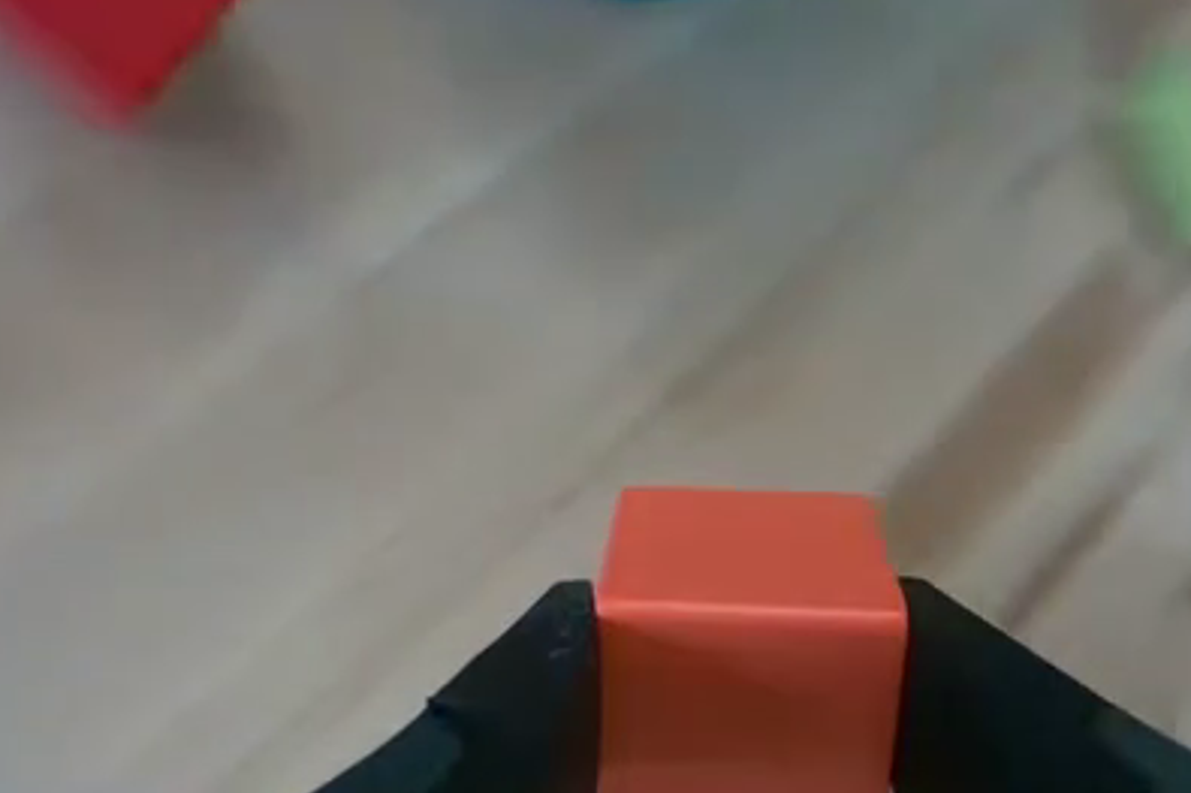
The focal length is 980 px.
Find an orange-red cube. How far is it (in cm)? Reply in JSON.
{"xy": [743, 622], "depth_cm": 9.0}
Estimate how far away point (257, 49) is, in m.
0.18
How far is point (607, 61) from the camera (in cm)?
21.6
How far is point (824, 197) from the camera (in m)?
0.25
